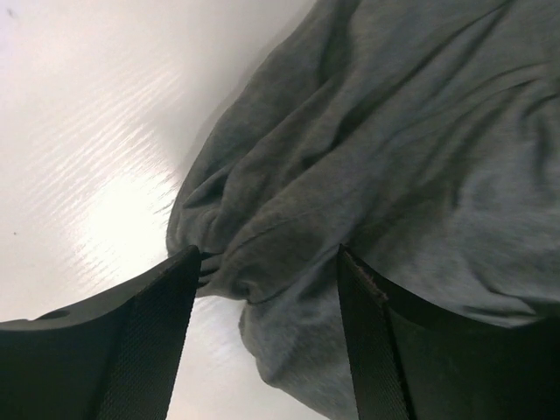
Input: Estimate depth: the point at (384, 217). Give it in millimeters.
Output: Roughly 175mm
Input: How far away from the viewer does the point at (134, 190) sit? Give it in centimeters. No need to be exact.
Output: Roughly 18cm
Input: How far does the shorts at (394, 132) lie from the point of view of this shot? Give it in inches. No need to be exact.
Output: Roughly 6in
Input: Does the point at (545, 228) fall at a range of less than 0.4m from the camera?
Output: Yes
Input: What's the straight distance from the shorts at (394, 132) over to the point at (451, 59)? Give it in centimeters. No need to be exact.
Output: Roughly 5cm
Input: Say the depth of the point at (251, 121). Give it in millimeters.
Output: Roughly 168mm
